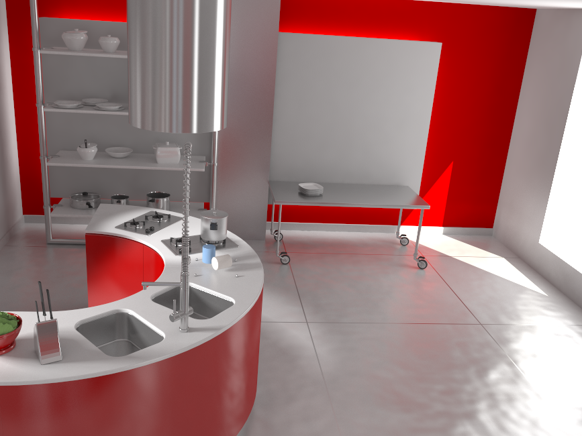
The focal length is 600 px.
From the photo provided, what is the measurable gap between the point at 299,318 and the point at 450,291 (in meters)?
1.63

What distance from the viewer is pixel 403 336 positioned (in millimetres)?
4815

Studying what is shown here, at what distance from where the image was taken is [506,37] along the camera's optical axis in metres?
6.56

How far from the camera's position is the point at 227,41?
3.70m

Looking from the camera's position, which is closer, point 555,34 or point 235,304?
point 235,304

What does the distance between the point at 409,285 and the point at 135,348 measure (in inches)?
131

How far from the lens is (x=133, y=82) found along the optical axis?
144 inches

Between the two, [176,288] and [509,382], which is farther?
[509,382]

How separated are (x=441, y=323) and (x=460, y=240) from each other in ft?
7.29

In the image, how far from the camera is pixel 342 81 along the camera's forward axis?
619cm

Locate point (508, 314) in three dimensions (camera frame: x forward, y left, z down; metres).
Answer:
(5.33, -1.92, 0.86)

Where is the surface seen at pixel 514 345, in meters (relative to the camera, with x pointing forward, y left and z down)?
(4.82, -1.79, 1.02)

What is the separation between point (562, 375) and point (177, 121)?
332cm

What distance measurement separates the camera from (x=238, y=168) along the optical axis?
247 inches

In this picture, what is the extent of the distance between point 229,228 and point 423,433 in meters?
3.40

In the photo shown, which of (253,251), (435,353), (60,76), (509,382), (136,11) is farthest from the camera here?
(60,76)

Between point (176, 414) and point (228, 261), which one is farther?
point (228, 261)

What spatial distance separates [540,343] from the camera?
16.0 ft

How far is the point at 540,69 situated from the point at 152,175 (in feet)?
13.9

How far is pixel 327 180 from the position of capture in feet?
21.4

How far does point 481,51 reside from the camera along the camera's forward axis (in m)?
6.57

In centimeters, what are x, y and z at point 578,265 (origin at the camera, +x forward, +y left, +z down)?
(575, -274, 46)

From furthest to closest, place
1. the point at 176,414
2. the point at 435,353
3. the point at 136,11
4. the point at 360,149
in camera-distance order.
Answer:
the point at 360,149, the point at 435,353, the point at 136,11, the point at 176,414
